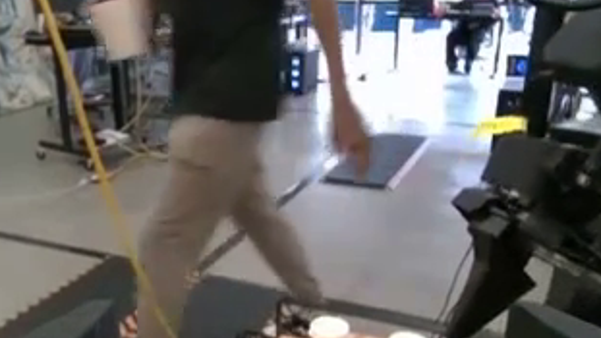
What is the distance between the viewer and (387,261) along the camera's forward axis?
9.764ft

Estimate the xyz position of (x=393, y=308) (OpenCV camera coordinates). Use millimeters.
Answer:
(377, 574, 2569)

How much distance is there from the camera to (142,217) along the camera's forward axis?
3.423m

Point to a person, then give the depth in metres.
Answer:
(228, 105), 1.414 metres

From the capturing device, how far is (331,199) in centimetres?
377.9

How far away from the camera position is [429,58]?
5625mm

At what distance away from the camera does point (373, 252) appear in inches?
121.74

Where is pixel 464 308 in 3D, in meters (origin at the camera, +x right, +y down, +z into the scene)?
(0.109, 0.093, 0.419)

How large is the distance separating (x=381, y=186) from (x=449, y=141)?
128.1 centimetres

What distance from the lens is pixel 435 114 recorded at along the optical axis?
5.624 metres

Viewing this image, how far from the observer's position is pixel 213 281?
275.0cm

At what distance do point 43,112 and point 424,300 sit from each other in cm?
435.4

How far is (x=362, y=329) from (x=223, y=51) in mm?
1391

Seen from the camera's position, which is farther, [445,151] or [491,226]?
[445,151]

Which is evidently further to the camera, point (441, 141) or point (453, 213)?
point (441, 141)

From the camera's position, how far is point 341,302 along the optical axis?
101.81 inches

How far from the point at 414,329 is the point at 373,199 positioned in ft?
4.773

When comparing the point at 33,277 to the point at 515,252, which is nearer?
the point at 515,252
